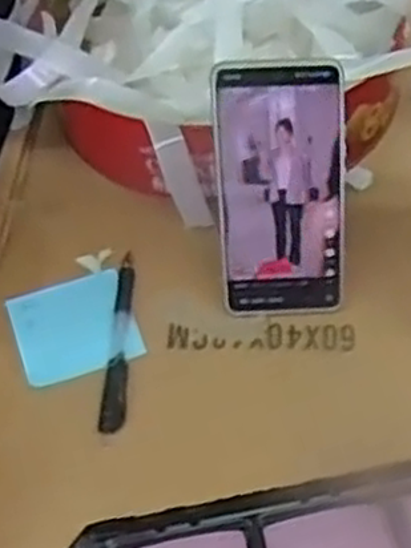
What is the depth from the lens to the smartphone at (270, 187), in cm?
57.9
